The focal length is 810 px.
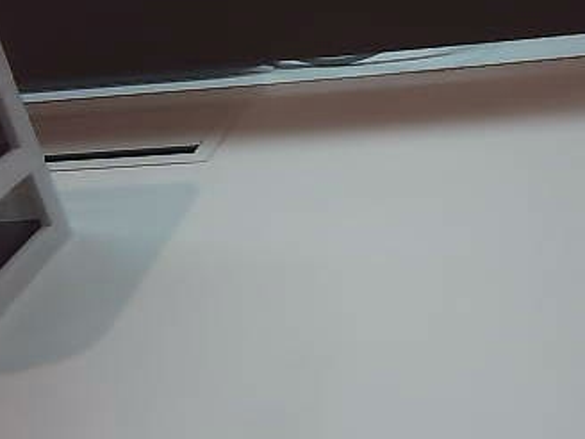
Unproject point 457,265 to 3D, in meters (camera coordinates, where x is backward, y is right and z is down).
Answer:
(-0.410, 0.085, 0.023)

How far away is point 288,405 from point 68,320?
0.485 ft

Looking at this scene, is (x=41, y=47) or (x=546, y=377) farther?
(x=41, y=47)

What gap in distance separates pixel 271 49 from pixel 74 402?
1.231 ft

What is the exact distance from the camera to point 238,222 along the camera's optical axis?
0.495 meters

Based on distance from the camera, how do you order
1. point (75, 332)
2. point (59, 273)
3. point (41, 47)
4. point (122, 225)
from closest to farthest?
point (75, 332), point (59, 273), point (122, 225), point (41, 47)

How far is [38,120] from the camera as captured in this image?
71.7 cm

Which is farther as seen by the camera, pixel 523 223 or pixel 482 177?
pixel 482 177

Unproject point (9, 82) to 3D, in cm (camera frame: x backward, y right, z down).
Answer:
(-46.6, -15.2, -7.3)

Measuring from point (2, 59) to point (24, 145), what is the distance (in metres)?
0.046

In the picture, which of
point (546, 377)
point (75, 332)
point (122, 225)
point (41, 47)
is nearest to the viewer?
point (546, 377)

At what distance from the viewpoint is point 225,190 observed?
540 mm

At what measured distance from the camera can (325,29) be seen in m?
0.645

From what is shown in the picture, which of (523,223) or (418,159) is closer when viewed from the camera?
(523,223)

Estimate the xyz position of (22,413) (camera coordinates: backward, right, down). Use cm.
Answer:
(-36.9, -11.8, 8.5)

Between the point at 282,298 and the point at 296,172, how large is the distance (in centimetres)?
15.0

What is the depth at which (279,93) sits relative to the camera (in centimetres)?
68.8

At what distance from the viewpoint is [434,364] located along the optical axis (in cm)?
34.4

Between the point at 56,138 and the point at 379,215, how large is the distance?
312 mm

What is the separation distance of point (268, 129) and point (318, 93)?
0.242 ft

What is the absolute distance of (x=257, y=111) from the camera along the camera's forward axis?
661 millimetres

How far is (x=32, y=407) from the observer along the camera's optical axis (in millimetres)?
371

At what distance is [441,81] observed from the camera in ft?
2.143
